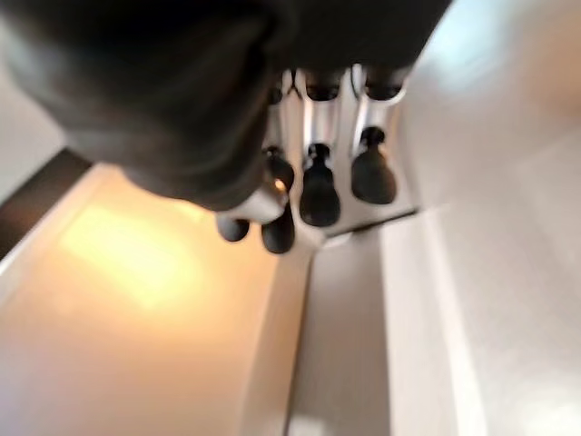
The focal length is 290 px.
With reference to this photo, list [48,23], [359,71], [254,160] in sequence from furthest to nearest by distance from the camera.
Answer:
[359,71] > [254,160] > [48,23]

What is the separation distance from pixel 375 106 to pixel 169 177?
0.091 m

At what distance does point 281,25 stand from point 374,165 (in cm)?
7.9

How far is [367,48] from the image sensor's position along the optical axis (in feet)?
0.232

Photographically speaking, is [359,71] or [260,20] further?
[359,71]

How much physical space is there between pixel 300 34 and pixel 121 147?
4.5 centimetres

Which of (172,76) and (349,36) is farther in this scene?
(349,36)

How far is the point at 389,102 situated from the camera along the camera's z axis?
0.111 meters

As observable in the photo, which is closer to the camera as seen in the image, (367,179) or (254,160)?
(254,160)

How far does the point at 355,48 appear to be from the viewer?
0.071 meters

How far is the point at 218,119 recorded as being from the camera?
0.052m

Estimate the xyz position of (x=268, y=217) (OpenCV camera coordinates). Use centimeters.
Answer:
(-0.3, -0.4, 8.9)

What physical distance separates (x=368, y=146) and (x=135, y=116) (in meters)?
0.102

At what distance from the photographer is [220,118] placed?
0.052 meters

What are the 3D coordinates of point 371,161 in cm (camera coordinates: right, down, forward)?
(4.0, -3.0, 12.2)

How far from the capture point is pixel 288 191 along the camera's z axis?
0.473ft

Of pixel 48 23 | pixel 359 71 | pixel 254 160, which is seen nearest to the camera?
pixel 48 23

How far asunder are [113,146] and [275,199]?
4.5 centimetres

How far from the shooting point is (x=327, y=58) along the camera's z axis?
3.85 inches

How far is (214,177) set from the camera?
6.1 cm

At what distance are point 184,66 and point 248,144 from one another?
2.1 cm

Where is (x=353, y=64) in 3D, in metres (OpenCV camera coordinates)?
(0.020, -0.044, 0.076)

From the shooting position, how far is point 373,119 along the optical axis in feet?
0.393
